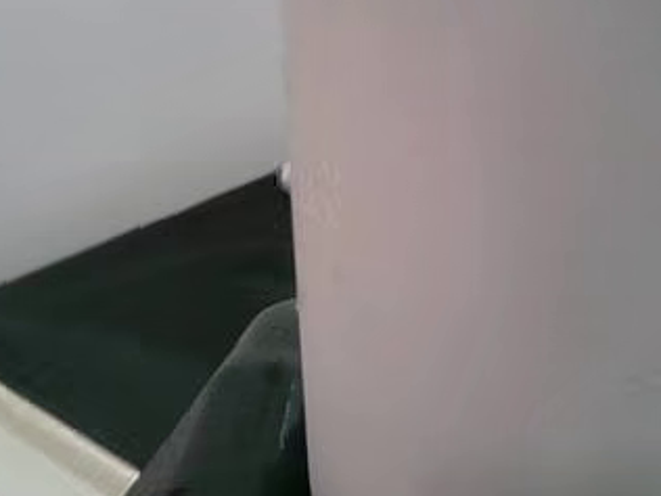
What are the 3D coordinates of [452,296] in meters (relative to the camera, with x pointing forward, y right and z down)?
(0.050, 0.007, 0.003)

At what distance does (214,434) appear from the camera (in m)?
0.064

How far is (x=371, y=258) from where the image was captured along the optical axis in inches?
2.04

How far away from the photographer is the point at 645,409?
5.0 centimetres

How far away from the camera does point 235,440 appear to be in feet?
0.207

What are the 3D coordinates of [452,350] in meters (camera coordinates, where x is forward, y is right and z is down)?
(0.051, 0.007, 0.006)

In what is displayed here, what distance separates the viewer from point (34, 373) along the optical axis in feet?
1.543

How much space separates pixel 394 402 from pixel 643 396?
1.5 centimetres

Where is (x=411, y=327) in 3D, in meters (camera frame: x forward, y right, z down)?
(0.051, 0.005, 0.005)

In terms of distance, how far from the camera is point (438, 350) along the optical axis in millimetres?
51

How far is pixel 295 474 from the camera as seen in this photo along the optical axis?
62 mm

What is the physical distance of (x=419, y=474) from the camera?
0.177 feet

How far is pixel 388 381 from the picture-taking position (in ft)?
0.174
